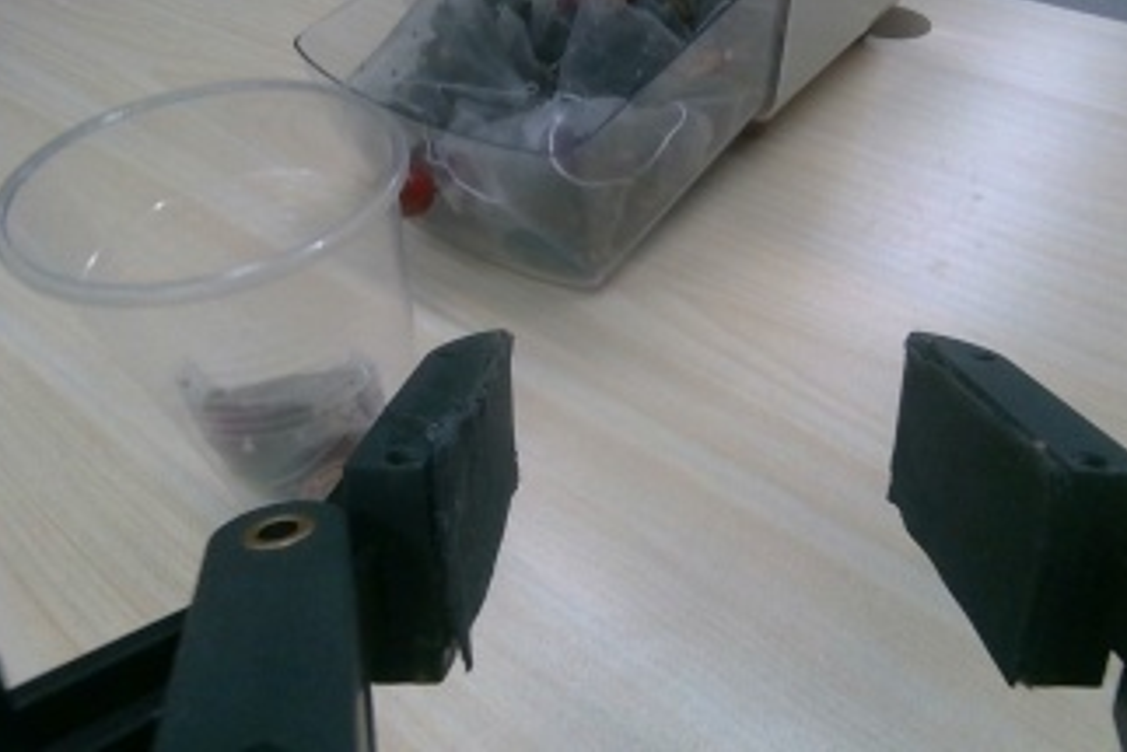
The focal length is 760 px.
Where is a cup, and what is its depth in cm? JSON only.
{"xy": [197, 218], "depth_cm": 16.5}
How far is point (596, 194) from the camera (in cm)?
22.6
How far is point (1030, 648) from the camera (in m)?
0.074
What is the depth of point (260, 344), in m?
0.134
